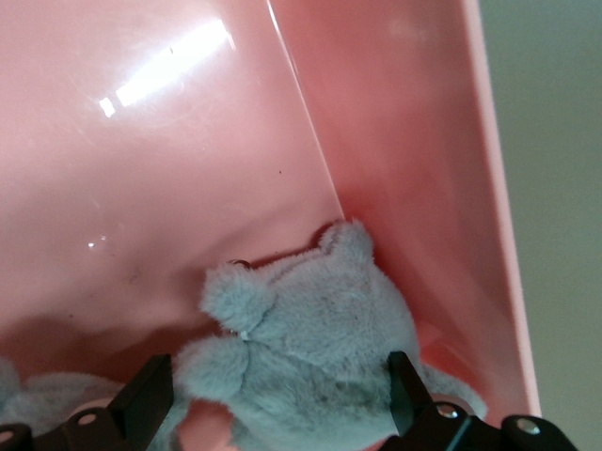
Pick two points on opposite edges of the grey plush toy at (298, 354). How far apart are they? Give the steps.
Actual size ~ 10.5 cm
Opposite edges: (175, 402), (409, 313)
Size in pixels = sqrt((409 - 175)**2 + (402 - 313)**2) = 250 px
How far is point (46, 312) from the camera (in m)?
0.153
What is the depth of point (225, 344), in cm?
13.8
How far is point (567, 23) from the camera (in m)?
0.206
